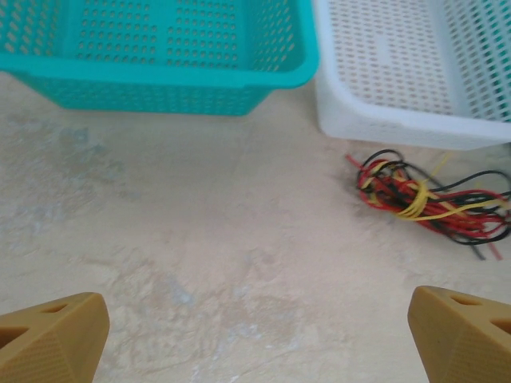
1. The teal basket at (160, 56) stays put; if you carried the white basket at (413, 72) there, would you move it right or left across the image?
left
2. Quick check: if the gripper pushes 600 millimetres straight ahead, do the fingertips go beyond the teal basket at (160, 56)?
Yep.
